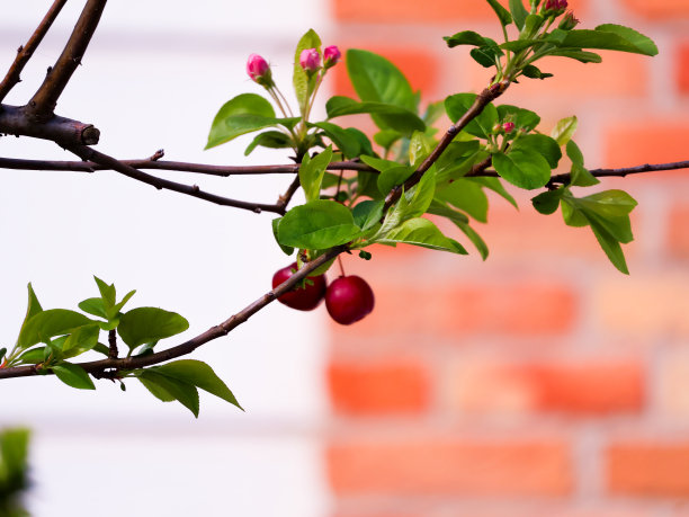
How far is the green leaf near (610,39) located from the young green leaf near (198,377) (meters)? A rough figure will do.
0.19 meters
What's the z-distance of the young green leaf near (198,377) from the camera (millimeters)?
472 millimeters
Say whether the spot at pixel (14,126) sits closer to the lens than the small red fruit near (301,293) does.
yes
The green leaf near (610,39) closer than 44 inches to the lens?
yes
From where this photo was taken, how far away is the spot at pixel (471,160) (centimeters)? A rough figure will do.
49 centimeters
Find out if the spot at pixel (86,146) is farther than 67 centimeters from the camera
no
